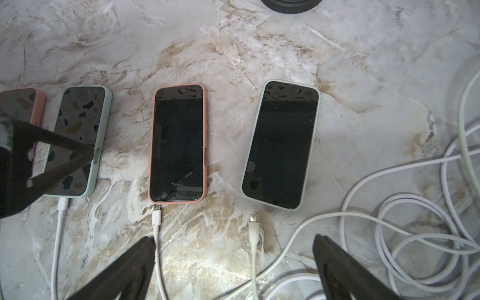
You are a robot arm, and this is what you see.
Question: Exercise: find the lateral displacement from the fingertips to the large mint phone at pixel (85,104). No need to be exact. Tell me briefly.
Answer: Roughly 22 cm to the left.

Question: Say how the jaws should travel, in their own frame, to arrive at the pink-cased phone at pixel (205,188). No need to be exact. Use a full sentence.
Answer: Shift 4 cm to the left, 4 cm down and 10 cm forward.

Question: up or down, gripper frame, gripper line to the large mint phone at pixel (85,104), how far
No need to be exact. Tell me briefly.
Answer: Moving 3 cm up aligns it.

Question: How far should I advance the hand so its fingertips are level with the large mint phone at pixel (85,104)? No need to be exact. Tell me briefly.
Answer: 18 cm.

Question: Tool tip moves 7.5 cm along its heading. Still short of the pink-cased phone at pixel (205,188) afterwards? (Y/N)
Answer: Y

